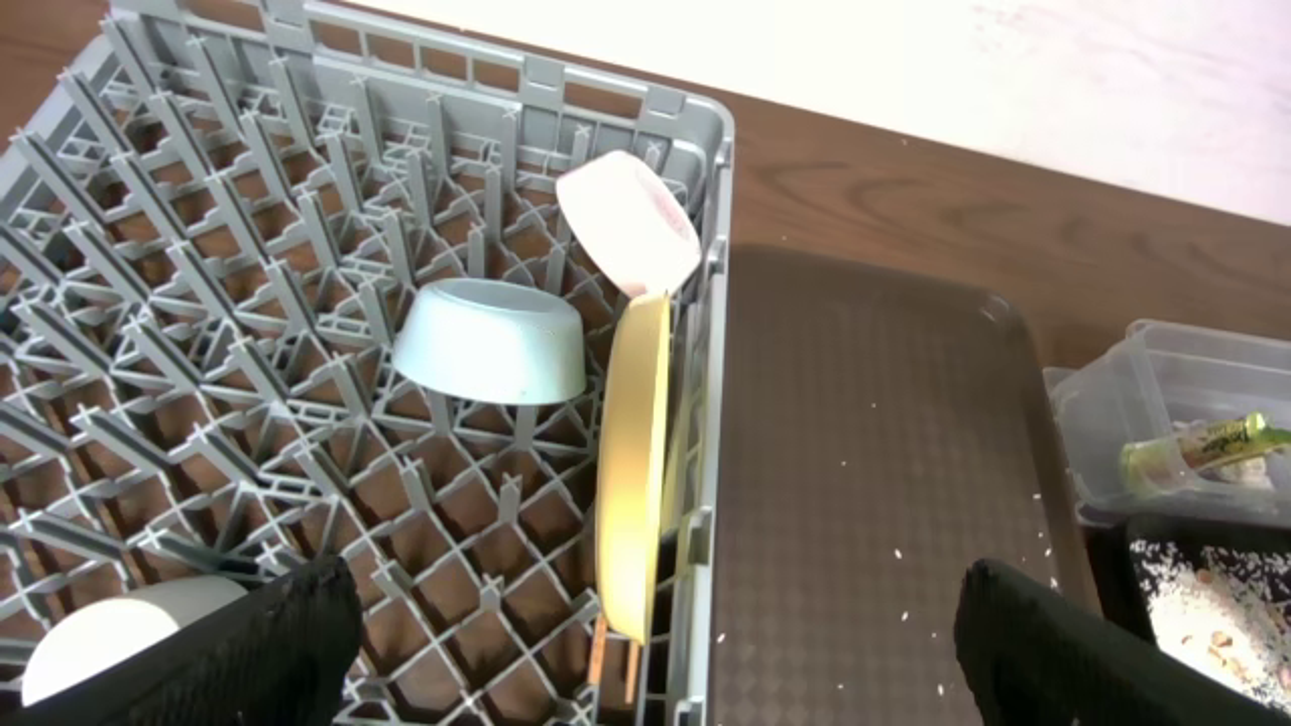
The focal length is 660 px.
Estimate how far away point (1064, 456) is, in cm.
53.3
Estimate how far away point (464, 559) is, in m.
0.402
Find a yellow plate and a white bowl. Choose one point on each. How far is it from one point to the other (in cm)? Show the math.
Yellow plate: pixel (634, 420), depth ≈ 27.7 cm
White bowl: pixel (491, 335), depth ≈ 35.5 cm
Difference across the image ≈ 8.8 cm
Depth difference = 35.5 - 27.7 = 7.8 cm
Distance = √(difference across the image² + depth difference²) = √(8.8² + 7.8²) = 11.8 cm
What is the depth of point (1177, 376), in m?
0.561
